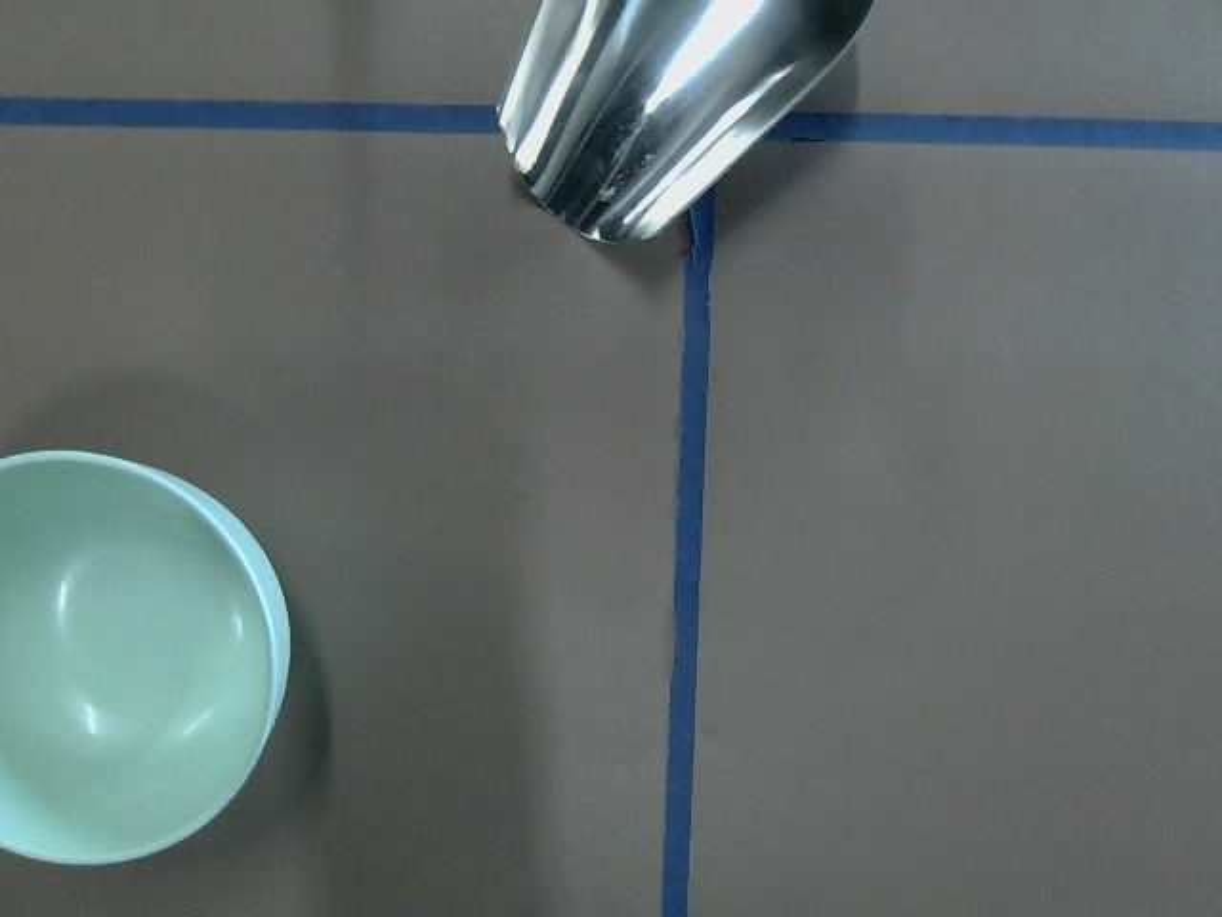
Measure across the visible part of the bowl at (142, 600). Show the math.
True size: about 13.5 cm
Opposite edges: (145, 467), (145, 853)
Size in the image = 853 - 467 = 386 px
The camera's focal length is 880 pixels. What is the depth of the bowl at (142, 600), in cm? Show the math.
Distance from the camera = focal length * true size / size in the image = 880 * 13.5 / 386 = 30.8 cm
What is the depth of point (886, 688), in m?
0.330
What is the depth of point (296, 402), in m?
0.330
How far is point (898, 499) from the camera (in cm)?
32.4
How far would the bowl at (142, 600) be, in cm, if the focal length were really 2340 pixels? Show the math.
Distance from the camera = focal length * true size / size in the image = 2340 * 13.5 / 386 = 81.8 cm
